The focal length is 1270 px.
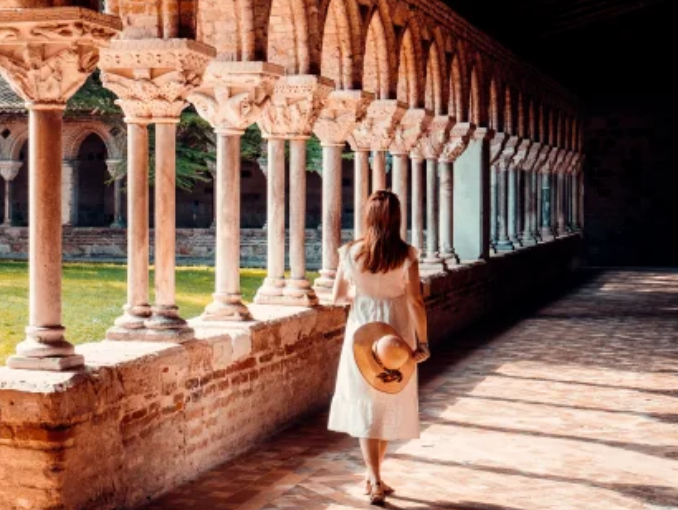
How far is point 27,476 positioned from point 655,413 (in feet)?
15.4

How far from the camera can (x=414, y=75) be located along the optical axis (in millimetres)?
11918

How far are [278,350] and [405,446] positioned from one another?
1.09 m

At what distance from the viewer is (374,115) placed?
36.1 feet

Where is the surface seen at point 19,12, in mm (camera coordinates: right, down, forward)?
(-1342, -1016, 5241)

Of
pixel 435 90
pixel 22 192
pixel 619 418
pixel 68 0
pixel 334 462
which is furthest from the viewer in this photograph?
pixel 22 192

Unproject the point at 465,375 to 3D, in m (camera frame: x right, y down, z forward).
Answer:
(0.99, 0.94, 10.04)

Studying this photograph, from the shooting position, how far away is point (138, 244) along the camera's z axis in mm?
6347

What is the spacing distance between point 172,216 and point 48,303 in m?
1.50

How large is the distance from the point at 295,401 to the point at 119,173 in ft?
60.7

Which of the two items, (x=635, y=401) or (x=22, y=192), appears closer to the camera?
(x=635, y=401)

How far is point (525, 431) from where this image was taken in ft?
25.0

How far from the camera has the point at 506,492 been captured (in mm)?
6020

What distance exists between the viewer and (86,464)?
5.15 metres

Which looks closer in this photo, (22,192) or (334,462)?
(334,462)

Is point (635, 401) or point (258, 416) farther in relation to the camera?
point (635, 401)

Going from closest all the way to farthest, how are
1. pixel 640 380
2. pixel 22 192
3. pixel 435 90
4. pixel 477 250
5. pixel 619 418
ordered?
pixel 619 418 → pixel 640 380 → pixel 435 90 → pixel 477 250 → pixel 22 192

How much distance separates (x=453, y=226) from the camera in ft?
49.2

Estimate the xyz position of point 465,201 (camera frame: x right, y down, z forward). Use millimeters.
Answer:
(1540, -656, 15486)

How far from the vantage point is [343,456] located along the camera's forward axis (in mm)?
6837

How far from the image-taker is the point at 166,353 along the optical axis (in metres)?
5.97

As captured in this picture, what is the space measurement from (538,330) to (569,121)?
11392 millimetres

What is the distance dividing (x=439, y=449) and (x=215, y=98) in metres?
2.50
